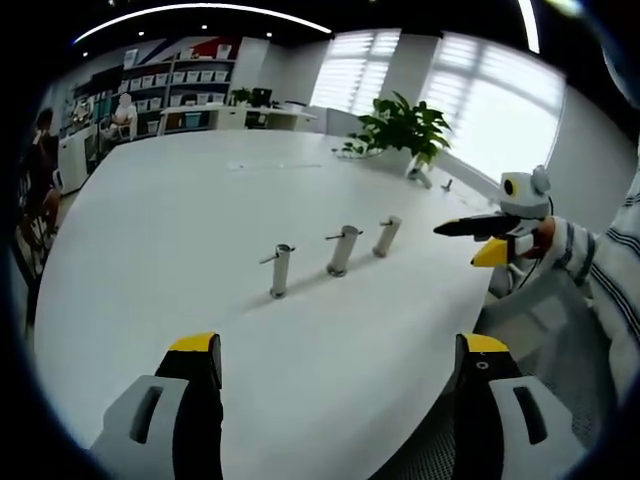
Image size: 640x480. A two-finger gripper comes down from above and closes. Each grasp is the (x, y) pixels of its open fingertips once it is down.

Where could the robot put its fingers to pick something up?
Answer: [[253, 268], [295, 277]]

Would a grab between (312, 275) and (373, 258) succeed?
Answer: No

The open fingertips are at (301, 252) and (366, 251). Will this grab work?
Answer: Yes

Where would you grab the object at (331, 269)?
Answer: [[322, 236], [364, 265]]

